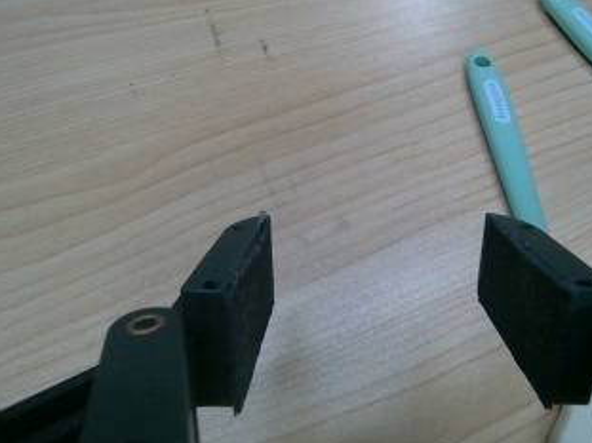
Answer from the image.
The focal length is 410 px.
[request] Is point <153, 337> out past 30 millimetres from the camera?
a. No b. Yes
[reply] b
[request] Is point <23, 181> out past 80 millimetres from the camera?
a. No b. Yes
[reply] b
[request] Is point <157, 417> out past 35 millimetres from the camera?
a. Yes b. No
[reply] a
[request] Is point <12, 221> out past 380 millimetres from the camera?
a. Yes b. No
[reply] b
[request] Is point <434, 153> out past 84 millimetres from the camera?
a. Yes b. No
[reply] a
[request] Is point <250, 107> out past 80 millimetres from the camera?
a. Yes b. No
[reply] a
